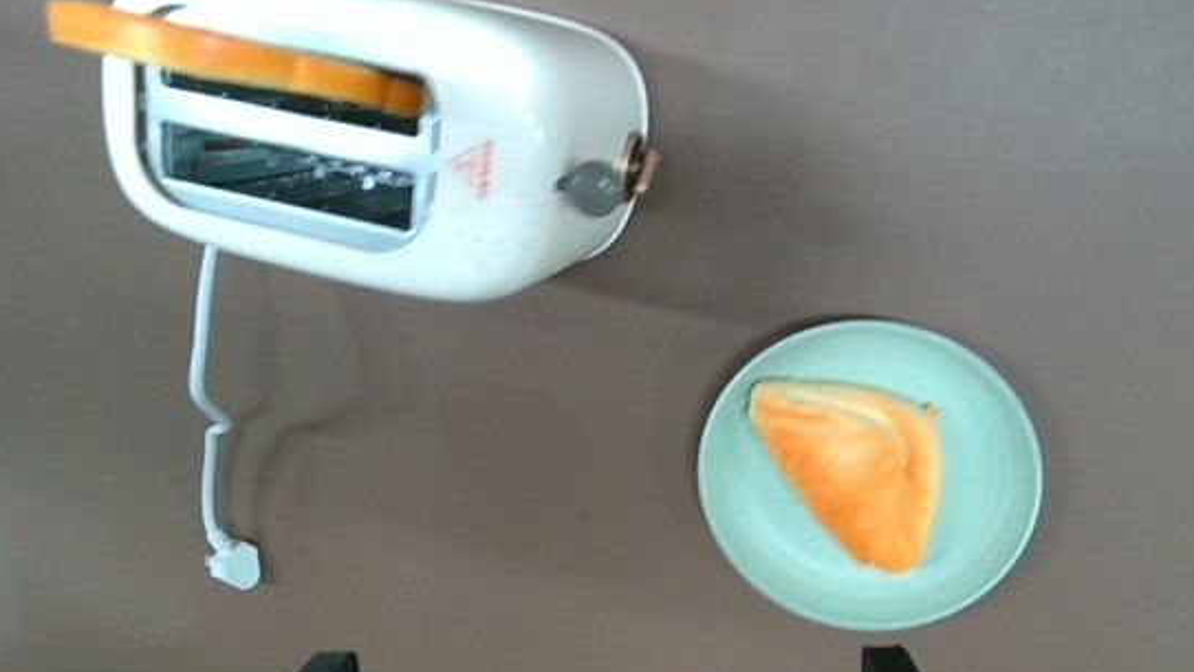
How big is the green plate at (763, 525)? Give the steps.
Actual span ≈ 20.2 cm
Edges: (699, 474), (1040, 474)
Span in the image = 1040 - 699 = 341 px
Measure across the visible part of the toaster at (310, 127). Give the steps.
Actual span ≈ 26.1 cm
Edges: (104, 97), (651, 177)
Span in the image = √((651 - 104)² + (177 - 97)²) = 553 px
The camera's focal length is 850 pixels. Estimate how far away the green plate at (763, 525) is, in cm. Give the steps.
Distance from the camera = focal length · actual span / span in the image = 850 · 20.2 / 341 = 50.4 cm
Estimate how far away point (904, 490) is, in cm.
49.5
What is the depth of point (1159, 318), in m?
0.466
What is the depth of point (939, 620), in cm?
54.6
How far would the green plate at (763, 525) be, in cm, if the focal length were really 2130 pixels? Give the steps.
Distance from the camera = focal length · actual span / span in the image = 2130 · 20.2 / 341 = 126.2 cm
